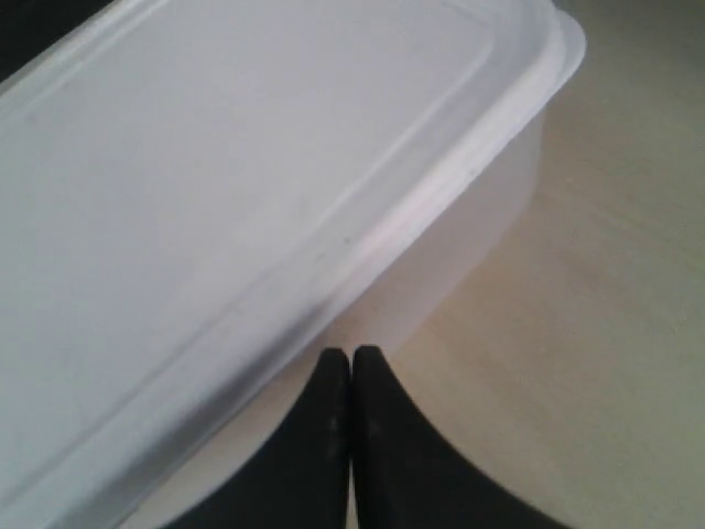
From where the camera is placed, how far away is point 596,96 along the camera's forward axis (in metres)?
0.193

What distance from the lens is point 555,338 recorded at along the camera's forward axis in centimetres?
15.4

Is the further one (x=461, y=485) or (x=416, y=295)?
(x=416, y=295)

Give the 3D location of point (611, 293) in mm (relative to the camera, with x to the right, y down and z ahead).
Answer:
(75, 15, 156)

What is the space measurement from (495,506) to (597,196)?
0.437ft

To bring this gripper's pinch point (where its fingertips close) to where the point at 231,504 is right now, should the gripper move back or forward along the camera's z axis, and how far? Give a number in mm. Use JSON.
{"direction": "back", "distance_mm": 57}

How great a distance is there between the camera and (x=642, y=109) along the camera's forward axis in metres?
0.185

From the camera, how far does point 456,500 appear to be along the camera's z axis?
0.211 ft

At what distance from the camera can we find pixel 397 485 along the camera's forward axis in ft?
0.223

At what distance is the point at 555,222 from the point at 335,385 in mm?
106

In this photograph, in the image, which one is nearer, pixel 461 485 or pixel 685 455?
pixel 461 485

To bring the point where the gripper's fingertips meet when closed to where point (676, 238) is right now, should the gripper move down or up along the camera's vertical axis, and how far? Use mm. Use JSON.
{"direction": "up", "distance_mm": 32}

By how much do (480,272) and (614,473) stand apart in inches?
2.52

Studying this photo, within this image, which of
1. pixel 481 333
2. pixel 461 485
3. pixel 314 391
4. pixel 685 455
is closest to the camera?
pixel 461 485

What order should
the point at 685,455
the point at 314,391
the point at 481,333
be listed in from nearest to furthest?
the point at 314,391 < the point at 685,455 < the point at 481,333

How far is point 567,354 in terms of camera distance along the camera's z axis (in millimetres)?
151

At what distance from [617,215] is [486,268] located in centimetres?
4.3

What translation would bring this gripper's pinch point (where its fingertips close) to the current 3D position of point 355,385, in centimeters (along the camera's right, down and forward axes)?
(0.1, -0.6, -2.1)

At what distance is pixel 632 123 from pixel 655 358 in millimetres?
81

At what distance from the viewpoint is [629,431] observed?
138mm

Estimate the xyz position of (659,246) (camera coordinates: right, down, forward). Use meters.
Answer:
(0.090, 0.002, 0.160)

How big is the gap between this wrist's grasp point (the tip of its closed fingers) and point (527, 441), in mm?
56

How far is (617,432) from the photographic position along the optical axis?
0.138 metres

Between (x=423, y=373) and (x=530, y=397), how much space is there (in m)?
0.030

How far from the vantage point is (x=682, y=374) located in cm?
14.1

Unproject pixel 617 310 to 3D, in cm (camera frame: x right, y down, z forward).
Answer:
(7.5, 2.0, 15.4)
